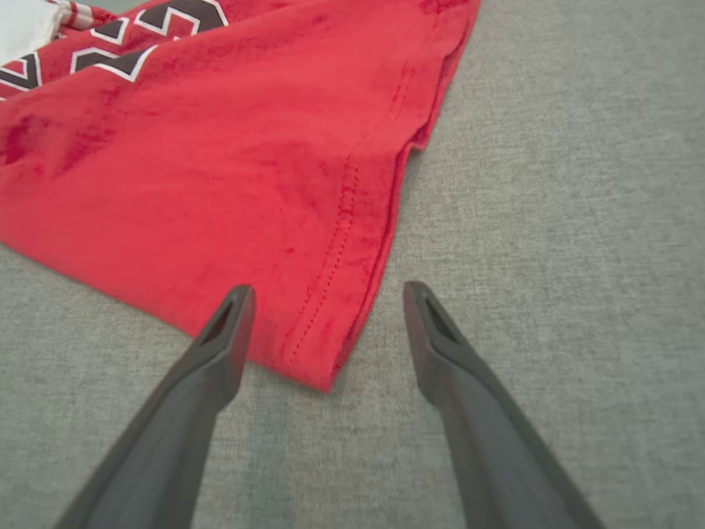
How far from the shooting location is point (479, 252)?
12.0cm

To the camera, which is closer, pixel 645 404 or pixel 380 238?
pixel 645 404

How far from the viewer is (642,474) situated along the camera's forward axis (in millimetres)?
92

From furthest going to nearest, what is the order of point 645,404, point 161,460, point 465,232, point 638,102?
point 638,102
point 465,232
point 645,404
point 161,460

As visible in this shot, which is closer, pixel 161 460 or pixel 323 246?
pixel 161 460

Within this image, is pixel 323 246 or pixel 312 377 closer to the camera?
pixel 312 377

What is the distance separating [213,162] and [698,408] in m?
0.178

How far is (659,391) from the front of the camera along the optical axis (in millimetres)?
98

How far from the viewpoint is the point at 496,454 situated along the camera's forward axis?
63 millimetres

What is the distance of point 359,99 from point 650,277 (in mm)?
125

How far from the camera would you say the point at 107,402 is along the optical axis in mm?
114

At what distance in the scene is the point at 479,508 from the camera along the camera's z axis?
6.3cm

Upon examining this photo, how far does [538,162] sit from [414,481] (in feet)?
0.358

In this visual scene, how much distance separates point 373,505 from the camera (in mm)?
96

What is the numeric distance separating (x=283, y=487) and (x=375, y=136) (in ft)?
0.405

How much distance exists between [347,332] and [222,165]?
3.76 inches

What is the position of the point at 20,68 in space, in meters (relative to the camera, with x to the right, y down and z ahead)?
(-0.196, -0.117, 0.197)

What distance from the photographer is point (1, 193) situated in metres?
0.162

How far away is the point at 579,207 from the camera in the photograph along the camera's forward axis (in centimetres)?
12.5

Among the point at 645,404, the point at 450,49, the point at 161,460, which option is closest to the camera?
the point at 161,460

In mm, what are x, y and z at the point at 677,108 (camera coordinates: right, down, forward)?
(117, -56, 143)

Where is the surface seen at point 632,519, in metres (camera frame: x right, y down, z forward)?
(0.064, 0.058, 0.088)

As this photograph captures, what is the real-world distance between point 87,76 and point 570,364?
24.3cm
